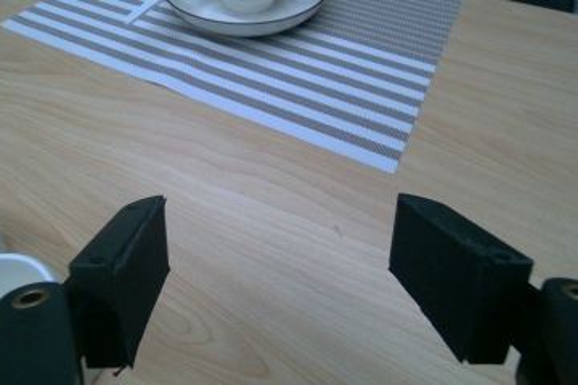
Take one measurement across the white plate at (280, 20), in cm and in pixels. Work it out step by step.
Physical size: about 12.5 cm
Edges: (183, 18), (307, 18)
Apparent size = 307 - 183 = 124 px
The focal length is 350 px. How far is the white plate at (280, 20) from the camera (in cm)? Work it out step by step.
Depth = focal length * physical size / apparent size = 350 * 12.5 / 124 = 35.3 cm
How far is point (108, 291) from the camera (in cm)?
6.6
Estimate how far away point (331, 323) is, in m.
0.21
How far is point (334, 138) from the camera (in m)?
0.29
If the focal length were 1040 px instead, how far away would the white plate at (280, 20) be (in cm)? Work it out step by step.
Depth = focal length * physical size / apparent size = 1040 * 12.5 / 124 = 104.8 cm
